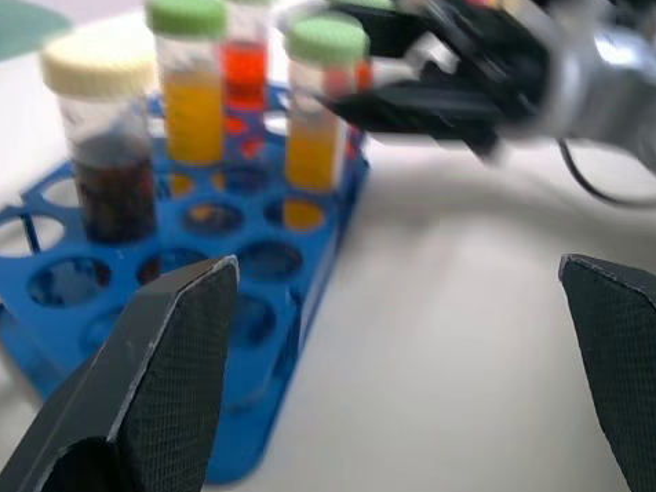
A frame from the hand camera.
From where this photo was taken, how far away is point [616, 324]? Somewhere near 8.1 cm.
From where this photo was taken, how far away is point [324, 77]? Somewhere near 22.9 cm.
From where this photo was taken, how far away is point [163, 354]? Somewhere near 7.0 cm.
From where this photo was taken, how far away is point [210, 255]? Somewhere near 22.2 cm.
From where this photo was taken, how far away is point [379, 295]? Somewhere near 27.4 cm.
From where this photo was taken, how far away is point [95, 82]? Somewhere near 17.8 cm.
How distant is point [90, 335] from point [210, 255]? Straight line: 5.5 cm.
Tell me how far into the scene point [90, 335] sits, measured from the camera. Somewhere near 18.7 cm.
